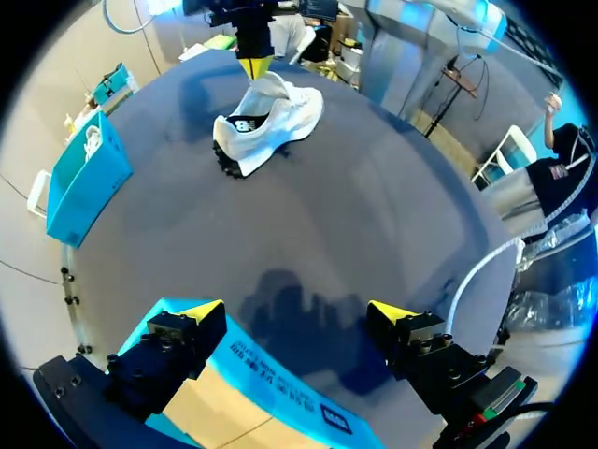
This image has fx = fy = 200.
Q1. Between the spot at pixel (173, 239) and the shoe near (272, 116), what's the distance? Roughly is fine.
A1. 29 cm

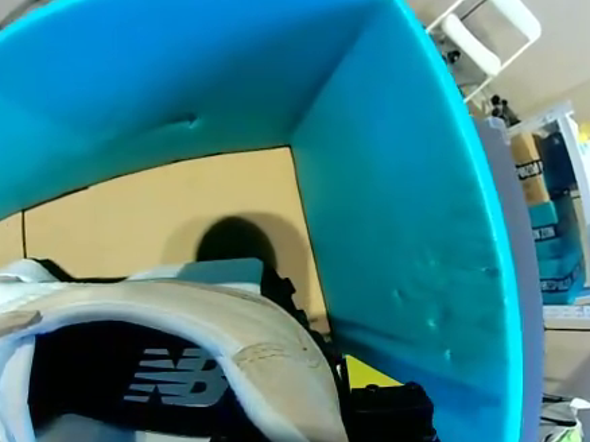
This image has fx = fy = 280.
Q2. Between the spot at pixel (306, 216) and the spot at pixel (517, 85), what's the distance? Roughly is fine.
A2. 214 cm

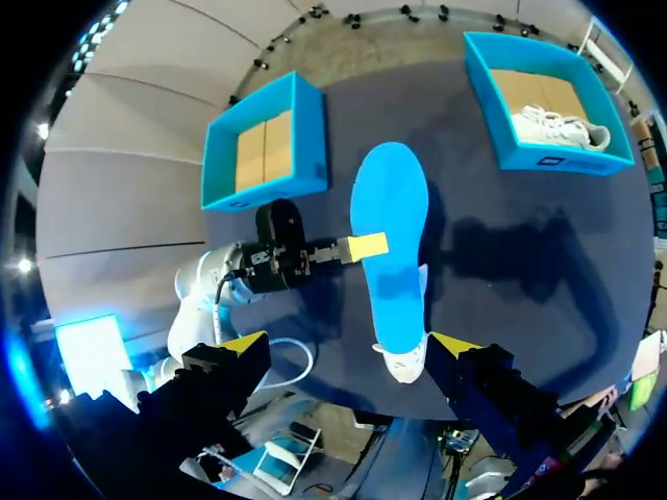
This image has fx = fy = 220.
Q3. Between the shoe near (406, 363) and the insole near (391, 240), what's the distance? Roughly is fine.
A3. 29 cm

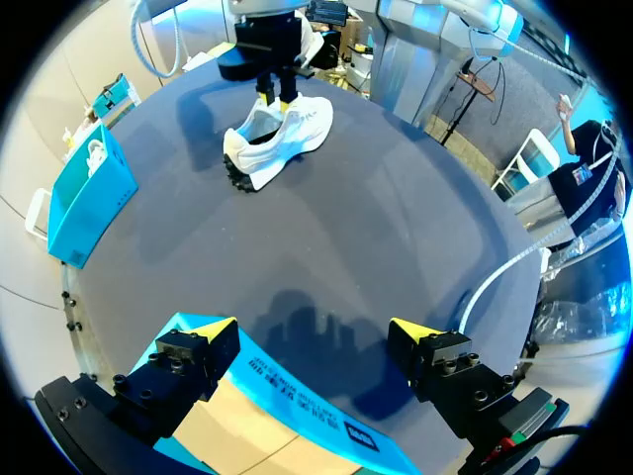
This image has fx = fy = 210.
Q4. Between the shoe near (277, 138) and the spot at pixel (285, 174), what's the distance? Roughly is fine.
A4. 9 cm

